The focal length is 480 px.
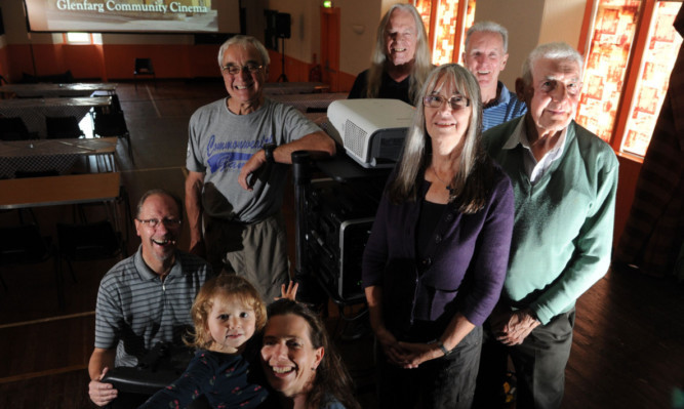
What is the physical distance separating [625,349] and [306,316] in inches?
104

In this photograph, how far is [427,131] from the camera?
1475mm

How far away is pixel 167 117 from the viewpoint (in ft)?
33.3

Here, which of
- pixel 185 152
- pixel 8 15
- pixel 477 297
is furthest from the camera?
pixel 8 15

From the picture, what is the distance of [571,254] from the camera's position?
5.27 ft

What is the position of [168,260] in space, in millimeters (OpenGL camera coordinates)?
(-701, -228, -1950)

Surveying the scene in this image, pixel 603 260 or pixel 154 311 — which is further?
pixel 154 311

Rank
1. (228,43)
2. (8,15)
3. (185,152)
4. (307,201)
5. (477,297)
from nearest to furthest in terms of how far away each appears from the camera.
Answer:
1. (477,297)
2. (307,201)
3. (228,43)
4. (185,152)
5. (8,15)

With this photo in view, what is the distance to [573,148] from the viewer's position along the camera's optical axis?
155 cm

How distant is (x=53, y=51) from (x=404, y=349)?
14725 millimetres

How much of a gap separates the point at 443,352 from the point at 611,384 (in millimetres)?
1875

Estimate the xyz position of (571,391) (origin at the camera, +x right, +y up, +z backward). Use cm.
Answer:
(130, -106, -273)

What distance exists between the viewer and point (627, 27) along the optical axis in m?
4.39

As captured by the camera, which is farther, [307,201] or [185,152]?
[185,152]

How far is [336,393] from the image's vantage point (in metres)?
1.44

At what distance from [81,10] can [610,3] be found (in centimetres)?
1121

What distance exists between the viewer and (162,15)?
1181 centimetres

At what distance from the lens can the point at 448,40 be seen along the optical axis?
7102mm

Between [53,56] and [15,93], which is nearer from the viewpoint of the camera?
[15,93]

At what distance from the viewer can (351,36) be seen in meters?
9.56

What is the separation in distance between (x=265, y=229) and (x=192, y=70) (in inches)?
536

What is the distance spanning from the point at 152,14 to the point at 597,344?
11988 millimetres

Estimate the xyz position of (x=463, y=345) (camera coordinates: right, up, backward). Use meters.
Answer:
(0.39, -0.46, -1.55)
